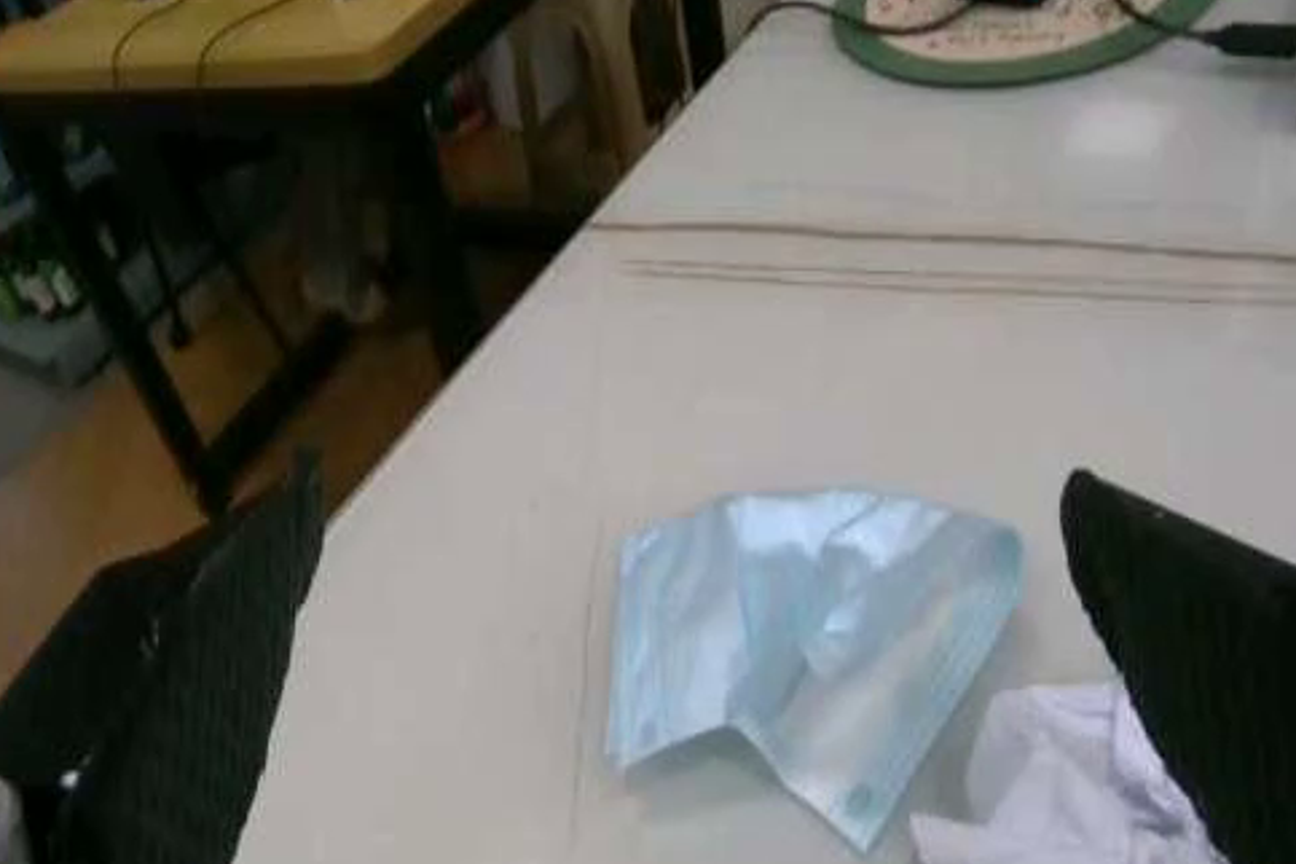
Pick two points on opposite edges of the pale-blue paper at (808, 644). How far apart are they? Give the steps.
True size ≈ 11.7 cm
Opposite edges: (618, 579), (961, 697)
Apparent size = √((961 − 618)² + (697 − 579)²) = 363 px
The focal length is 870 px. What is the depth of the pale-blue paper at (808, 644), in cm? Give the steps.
Distance from the camera = focal length × true size / apparent size = 870 × 11.7 / 363 = 28.0 cm
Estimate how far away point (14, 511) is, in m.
2.020
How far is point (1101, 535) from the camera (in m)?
0.111
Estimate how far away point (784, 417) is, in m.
0.354
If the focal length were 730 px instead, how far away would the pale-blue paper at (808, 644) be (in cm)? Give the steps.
Distance from the camera = focal length × true size / apparent size = 730 × 11.7 / 363 = 23.5 cm
